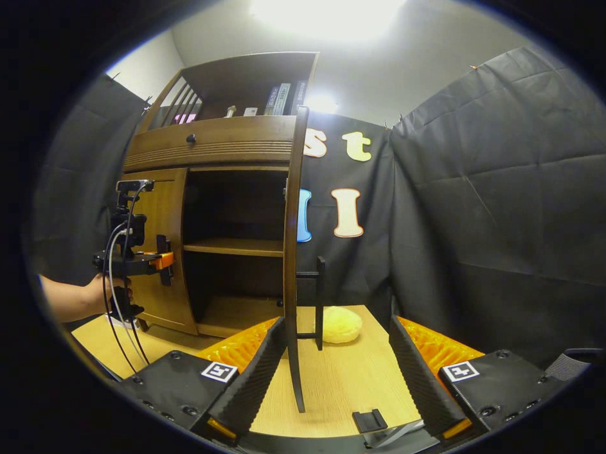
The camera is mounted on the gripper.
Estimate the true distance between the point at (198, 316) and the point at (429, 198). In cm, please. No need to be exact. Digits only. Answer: 104
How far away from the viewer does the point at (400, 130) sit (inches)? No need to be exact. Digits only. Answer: 44
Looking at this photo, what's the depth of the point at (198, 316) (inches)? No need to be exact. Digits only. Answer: 22
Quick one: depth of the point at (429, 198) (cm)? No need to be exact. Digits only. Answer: 78
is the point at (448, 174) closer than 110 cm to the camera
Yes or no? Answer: Yes.
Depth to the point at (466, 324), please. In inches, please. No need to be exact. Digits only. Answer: 19
